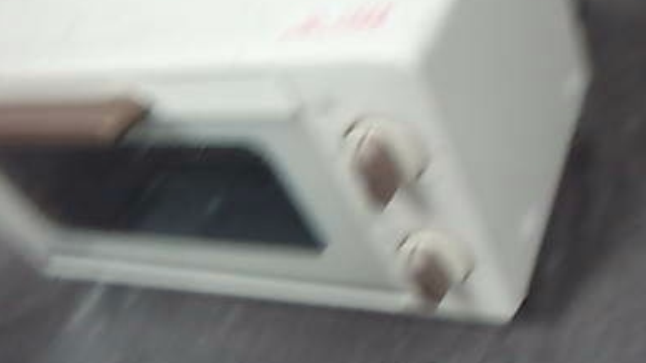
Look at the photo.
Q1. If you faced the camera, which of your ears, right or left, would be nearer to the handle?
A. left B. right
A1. B

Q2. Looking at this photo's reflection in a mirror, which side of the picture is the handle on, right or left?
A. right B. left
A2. A

